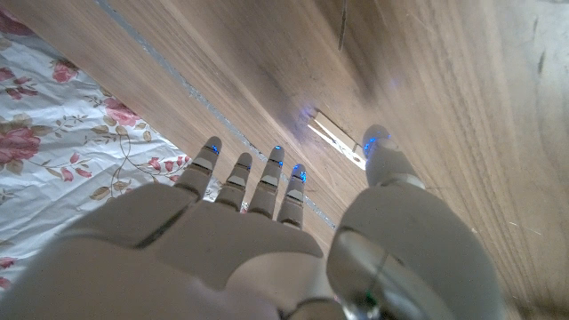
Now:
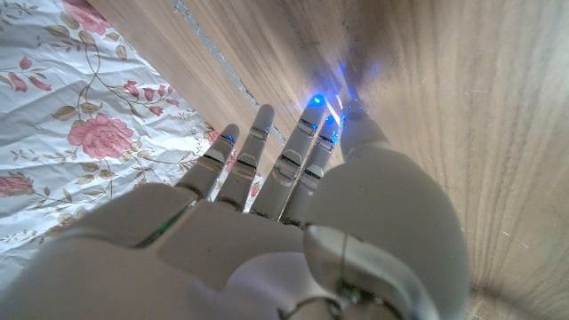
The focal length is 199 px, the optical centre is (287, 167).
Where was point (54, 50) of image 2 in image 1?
[97, 144]
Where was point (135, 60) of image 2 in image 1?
[158, 140]
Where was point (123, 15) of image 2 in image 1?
[150, 108]
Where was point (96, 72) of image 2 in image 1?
[127, 155]
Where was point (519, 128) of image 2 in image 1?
[464, 120]
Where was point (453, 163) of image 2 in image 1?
[432, 163]
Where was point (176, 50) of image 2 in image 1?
[191, 124]
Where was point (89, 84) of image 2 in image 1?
[121, 166]
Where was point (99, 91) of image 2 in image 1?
[128, 170]
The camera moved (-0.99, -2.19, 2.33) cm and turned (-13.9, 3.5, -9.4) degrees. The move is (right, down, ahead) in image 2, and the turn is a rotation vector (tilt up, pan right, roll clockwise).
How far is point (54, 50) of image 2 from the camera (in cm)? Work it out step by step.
Match in image 1: (97, 144)
Lens distortion: small, but non-square pixels can throw off triangulation
Depth by eye ≈ 31.3 cm
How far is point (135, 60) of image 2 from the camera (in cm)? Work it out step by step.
Match in image 1: (158, 140)
Lens distortion: small, but non-square pixels can throw off triangulation
Depth by eye ≈ 37.8 cm
